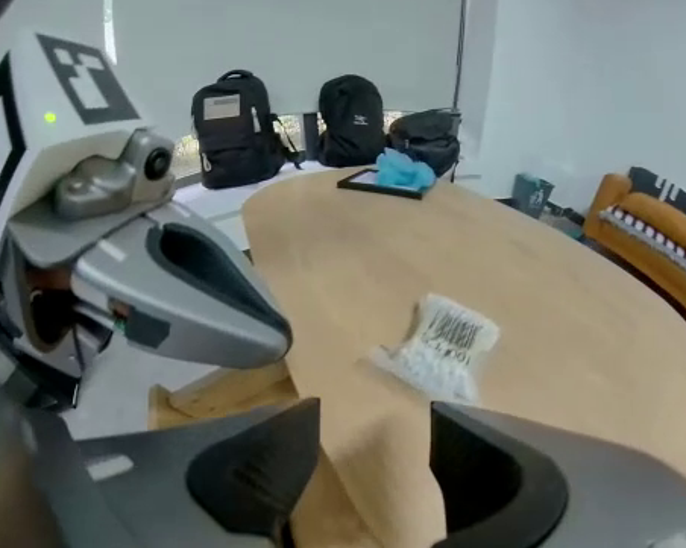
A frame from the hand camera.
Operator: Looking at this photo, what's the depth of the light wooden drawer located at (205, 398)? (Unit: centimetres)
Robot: 23.8 cm
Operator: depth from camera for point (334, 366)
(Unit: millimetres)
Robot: 174 mm
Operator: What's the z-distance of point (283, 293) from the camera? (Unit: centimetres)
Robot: 24.8 cm
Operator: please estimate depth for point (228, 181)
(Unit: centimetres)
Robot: 84.1 cm
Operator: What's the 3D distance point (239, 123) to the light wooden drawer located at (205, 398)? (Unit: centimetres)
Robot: 87.0 cm
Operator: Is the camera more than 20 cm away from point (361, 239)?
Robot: yep
